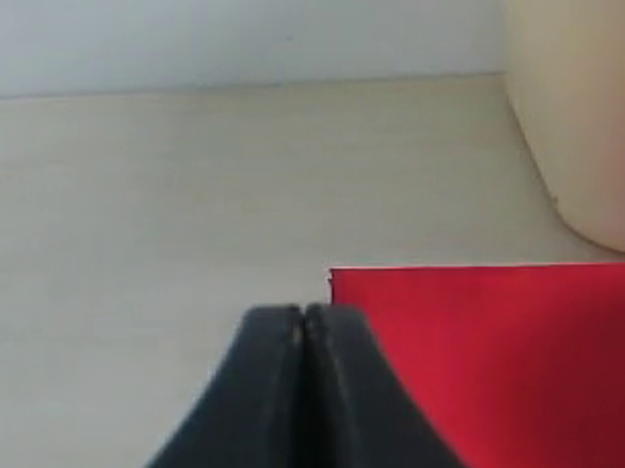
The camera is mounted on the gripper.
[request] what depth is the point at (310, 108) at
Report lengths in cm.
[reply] about 67.9 cm
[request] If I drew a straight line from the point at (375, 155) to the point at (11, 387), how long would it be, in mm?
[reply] about 264 mm
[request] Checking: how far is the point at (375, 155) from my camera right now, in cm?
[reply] about 61.6 cm
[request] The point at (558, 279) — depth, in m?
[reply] about 0.491 m
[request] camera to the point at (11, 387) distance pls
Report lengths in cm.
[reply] about 45.1 cm
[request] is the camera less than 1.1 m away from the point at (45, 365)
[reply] yes
